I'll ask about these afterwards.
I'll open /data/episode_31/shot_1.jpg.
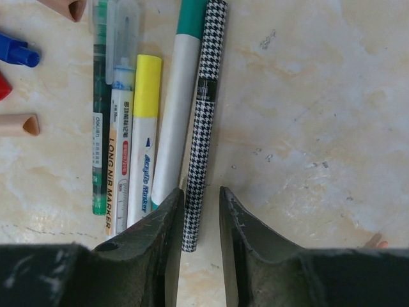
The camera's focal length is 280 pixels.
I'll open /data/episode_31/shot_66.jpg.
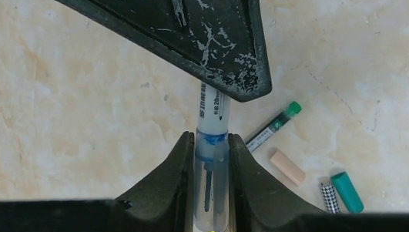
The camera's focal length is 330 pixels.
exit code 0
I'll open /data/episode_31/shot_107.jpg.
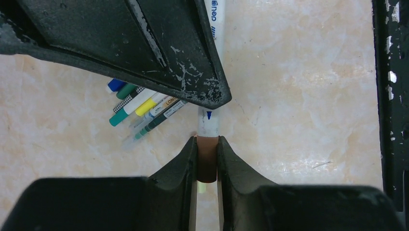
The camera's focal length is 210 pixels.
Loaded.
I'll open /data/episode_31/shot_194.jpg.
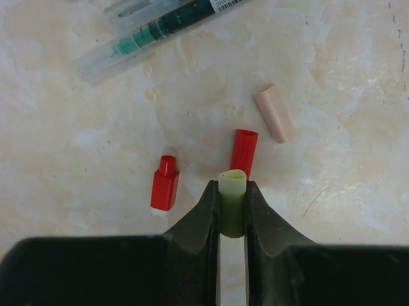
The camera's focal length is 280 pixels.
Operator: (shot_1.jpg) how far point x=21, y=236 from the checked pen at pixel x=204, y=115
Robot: 5.9 inches
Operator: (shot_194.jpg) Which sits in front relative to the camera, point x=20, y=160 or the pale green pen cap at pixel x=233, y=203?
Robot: the pale green pen cap at pixel x=233, y=203
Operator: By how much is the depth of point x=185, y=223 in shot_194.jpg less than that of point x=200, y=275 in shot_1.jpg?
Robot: 3.0 inches
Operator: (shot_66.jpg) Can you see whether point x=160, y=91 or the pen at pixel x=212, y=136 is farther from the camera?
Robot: point x=160, y=91
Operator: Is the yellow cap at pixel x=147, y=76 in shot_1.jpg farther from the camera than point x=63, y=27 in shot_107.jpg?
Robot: yep
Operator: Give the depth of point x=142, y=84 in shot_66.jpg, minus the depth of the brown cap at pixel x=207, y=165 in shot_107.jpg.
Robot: 7.8 inches
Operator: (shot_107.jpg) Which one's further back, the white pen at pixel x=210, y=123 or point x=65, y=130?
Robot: point x=65, y=130
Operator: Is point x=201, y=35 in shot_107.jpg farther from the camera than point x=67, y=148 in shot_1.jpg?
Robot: nope
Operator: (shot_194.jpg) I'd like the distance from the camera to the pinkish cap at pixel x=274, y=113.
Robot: 5.6 inches
